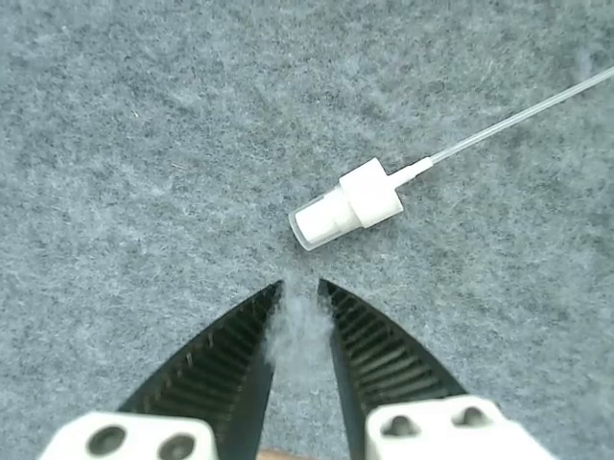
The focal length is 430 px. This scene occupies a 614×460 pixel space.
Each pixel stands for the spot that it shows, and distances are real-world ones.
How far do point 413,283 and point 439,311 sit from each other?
18 millimetres

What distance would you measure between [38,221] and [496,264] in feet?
0.635

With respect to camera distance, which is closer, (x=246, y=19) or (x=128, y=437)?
(x=128, y=437)

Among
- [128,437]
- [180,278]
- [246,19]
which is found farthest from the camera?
[180,278]

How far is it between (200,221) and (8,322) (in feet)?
0.319

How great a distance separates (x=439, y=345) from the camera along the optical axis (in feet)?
0.635

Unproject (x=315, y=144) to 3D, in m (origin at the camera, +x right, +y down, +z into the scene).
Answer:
(0.003, -0.035, 0.175)

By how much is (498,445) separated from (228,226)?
0.134 metres

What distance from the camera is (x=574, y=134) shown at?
175 millimetres

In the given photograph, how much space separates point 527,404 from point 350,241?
4.47 inches

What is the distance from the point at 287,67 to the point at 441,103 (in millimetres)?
63

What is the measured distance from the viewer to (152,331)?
0.627 feet

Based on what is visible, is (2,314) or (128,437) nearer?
(128,437)

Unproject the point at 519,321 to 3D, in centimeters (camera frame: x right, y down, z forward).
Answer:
(9.4, 4.0, 19.2)

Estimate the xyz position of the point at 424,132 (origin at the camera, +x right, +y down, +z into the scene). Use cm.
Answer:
(4.7, -3.9, 17.4)

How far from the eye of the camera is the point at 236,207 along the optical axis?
0.590 feet

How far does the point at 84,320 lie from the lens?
19.0 cm

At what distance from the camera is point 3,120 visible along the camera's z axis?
0.569 ft

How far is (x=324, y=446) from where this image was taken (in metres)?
0.201

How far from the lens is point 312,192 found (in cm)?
17.9

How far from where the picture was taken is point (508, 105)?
0.565 ft

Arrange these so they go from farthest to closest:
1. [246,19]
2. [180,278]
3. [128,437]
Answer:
[180,278]
[246,19]
[128,437]

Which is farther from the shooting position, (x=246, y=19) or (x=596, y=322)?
(x=596, y=322)
